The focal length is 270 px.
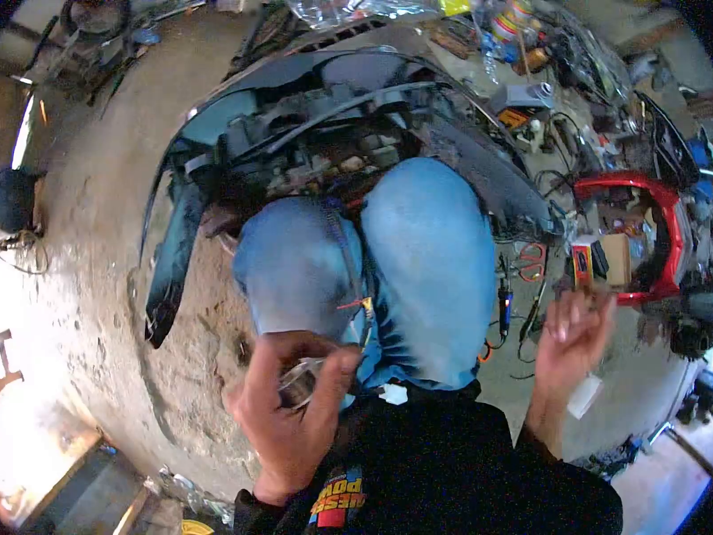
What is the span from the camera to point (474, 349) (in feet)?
0.90

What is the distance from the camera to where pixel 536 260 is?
64.7cm

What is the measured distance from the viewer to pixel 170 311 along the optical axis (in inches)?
7.43

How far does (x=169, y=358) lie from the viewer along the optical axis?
2.310 ft

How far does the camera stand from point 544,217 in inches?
24.54

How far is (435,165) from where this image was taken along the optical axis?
195 millimetres

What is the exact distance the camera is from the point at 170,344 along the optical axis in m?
0.69

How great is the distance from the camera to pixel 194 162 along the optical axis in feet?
0.54

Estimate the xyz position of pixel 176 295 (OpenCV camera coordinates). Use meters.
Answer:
(-0.148, 0.023, 0.190)

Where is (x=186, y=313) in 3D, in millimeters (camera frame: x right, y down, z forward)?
(-490, 134, 672)

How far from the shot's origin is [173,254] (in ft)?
0.62
